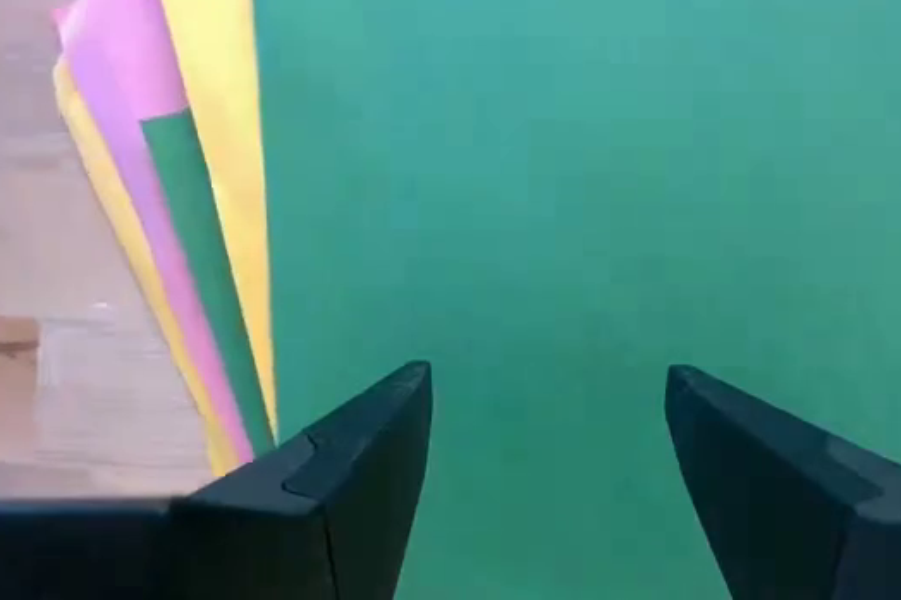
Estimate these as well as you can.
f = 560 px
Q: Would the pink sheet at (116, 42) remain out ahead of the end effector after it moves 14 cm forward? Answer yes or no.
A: No.
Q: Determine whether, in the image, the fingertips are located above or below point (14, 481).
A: Above.
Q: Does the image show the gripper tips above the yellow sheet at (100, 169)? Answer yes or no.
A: No.
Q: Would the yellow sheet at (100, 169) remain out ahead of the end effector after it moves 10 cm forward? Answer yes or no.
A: No.
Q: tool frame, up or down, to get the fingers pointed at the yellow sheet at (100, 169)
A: up
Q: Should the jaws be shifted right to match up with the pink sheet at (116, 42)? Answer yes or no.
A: No.
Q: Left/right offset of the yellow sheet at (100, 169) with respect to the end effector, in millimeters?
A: left: 132
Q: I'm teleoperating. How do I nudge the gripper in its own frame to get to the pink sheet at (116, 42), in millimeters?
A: left: 127; up: 68; forward: 87
